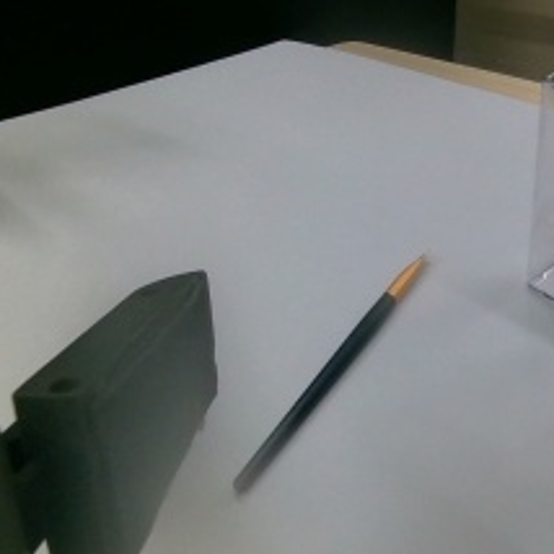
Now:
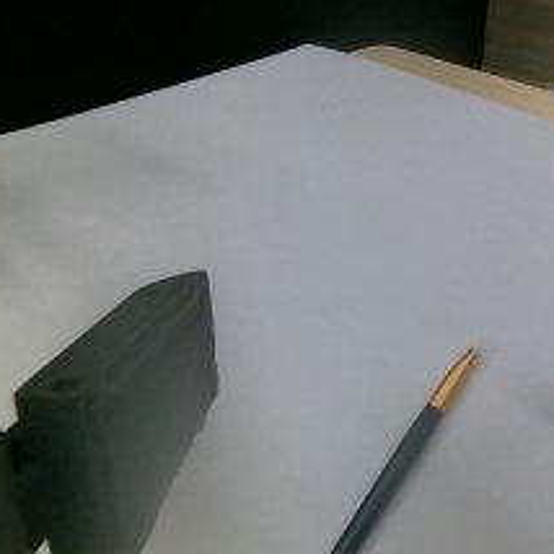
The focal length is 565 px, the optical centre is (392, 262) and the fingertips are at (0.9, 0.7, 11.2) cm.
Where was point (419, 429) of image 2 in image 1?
[375, 312]
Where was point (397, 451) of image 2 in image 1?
[358, 325]
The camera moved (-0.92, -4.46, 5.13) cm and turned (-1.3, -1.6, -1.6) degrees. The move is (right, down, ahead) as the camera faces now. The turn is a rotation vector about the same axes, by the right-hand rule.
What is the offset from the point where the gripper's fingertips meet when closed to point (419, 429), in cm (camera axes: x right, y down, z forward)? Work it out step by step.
In image 1: (375, 312)
Lens distortion: small
Without the rotation = (375, 312) rotated by (1.3, 1.6, 1.6) degrees = (390, 299)
Parallax in y = 299 − 429 = -130 px
Pixels from centre = 299 − 262 = 37 px
Depth = (focal length × move down − pixels from centre × move ahead) / parallax = (565 × (-4.46) − 37 × 5.13) / (-130) = (-2519.9 − 189.81) / (-130) = -2709.71 / (-130) = 20.8 cm
Right of the camera = (x − centre x) × depth / focal length = (419 − 392) × 20.8 / 565 = 1.0 cm
Down from the camera = (y − centre y) × depth / focal length = (429 − 262) × 20.8 / 565 = 6.1 cm
Offset = (right, down, depth) − fingertips = (1.0, 6.1, 20.8) − (0.9, 0.7, 11.2) = (0.1, 5.4, 9.6) cm
Between the fingers? no
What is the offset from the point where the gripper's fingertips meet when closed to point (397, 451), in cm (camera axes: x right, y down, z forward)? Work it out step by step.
In image 1: (358, 325)
Lens distortion: small
Without the rotation = (358, 325) rotated by (1.3, 1.6, 1.6) degrees = (372, 311)
Parallax in y = 311 − 451 = -140 px
Pixels from centre = 311 − 262 = 49 px
Depth = (focal length × move down − pixels from centre × move ahead) / parallax = (565 × (-4.46) − 49 × 5.13) / (-140) = (-2519.9 − 251.37) / (-140) = -2771.27 / (-140) = 19.8 cm
Right of the camera = (x − centre x) × depth / focal length = (397 − 392) × 19.8 / 565 = 0.2 cm
Down from the camera = (y − centre y) × depth / focal length = (451 − 262) × 19.8 / 565 = 6.6 cm
Offset = (right, down, depth) − fingertips = (0.2, 6.6, 19.8) − (0.9, 0.7, 11.2) = (-0.7, 5.9, 8.6) cm
Between the fingers? no
